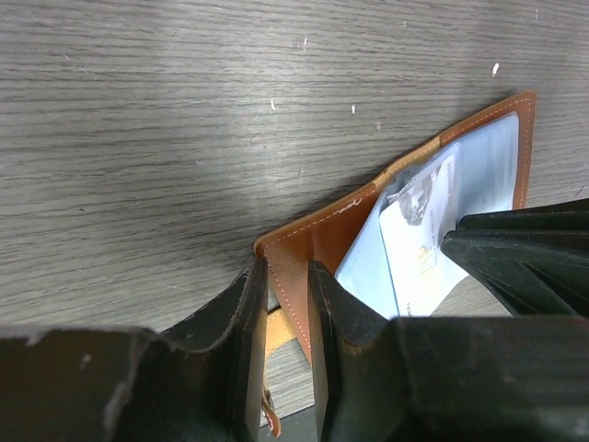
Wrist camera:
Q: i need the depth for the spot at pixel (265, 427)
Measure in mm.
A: 203 mm
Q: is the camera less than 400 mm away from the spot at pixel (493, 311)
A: Yes
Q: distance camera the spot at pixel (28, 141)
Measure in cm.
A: 9.8 cm
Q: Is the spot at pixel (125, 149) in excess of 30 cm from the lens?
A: No
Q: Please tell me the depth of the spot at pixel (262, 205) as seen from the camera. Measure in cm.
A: 14.1 cm
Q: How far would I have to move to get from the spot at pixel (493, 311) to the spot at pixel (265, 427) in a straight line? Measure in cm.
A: 19.1 cm
